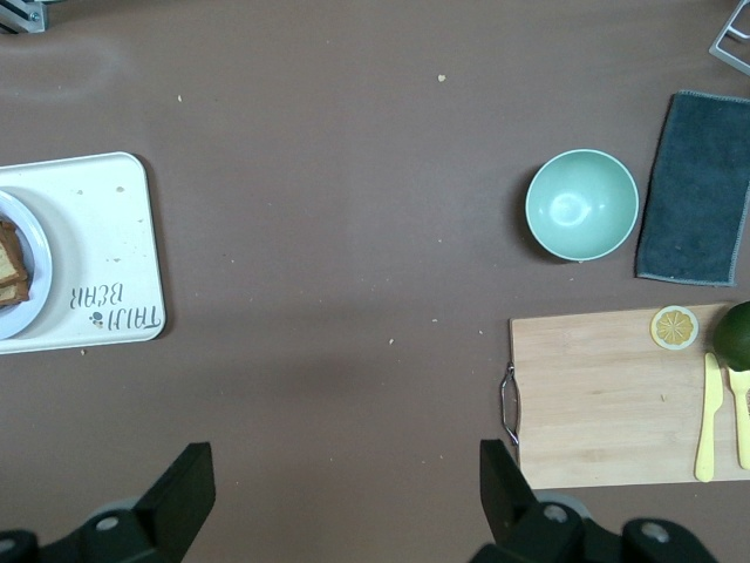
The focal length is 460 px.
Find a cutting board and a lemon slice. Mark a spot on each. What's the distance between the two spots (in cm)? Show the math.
Cutting board: at (613, 401), depth ~ 60.1 cm
Lemon slice: at (675, 323), depth ~ 58.6 cm
Offset across the image ~ 12.9 cm
Depth offset = 60.1 - 58.6 = 1.5 cm
Total distance = sqrt(offset across the image**2 + depth offset**2) = sqrt(12.9**2 + 1.5**2) = 13.0 cm
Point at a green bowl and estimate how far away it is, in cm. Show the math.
Position in the image: (581, 198)
Edge pixels: (534, 236), (628, 174)
Size in pixels = sqrt((628 - 534)**2 + (236 - 174)**2) = 113 px
Physical size ~ 13.0 cm
Depth = focal length * physical size / size in pixels = 460 * 13.0 / 113 = 52.9 cm
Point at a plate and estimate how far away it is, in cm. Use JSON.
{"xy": [16, 317], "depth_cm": 64.9}
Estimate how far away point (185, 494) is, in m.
0.13
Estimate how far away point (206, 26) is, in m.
0.61
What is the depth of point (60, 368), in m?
0.67
